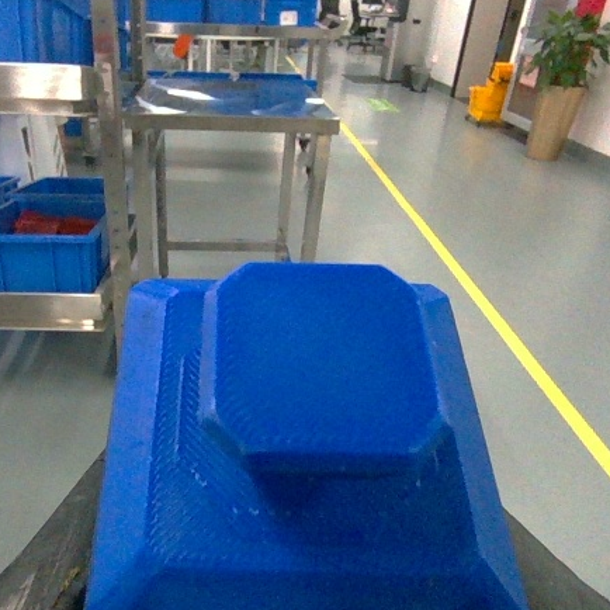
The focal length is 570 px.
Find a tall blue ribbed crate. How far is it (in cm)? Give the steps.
Pixel: (301, 495)
Edges: (107, 454), (487, 454)
Apparent span = 487 - 107 = 380 px
Physical span ≈ 4.5 cm
Distance from the camera = focal length · physical span / apparent span = 570 · 4.5 / 380 = 6.8 cm
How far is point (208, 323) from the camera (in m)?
0.063
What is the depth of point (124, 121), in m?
1.423
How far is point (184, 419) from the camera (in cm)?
6.7
